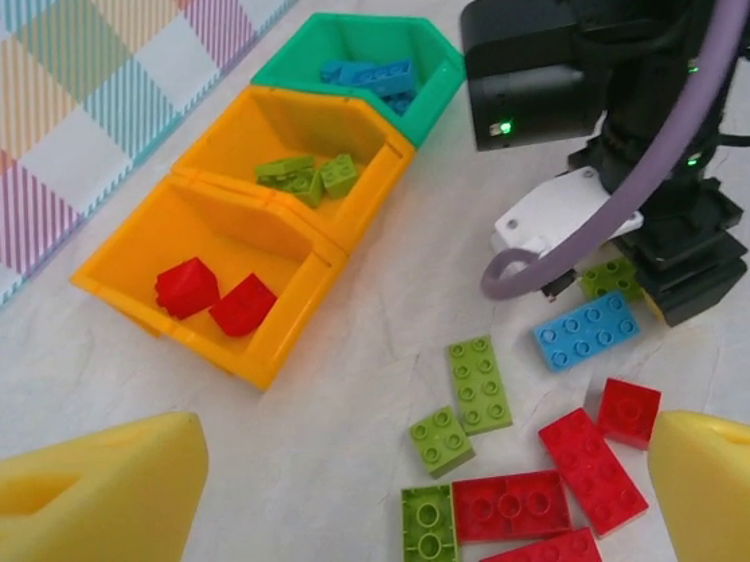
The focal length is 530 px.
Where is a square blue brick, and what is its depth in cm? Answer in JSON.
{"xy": [598, 326], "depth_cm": 34.5}
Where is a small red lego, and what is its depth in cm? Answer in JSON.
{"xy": [628, 406], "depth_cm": 31.3}
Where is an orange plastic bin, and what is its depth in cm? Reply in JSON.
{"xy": [270, 124], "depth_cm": 53.5}
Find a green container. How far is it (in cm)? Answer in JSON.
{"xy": [374, 38], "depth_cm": 55.0}
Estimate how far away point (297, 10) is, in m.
0.755
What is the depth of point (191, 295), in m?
0.441
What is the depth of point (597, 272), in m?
0.385
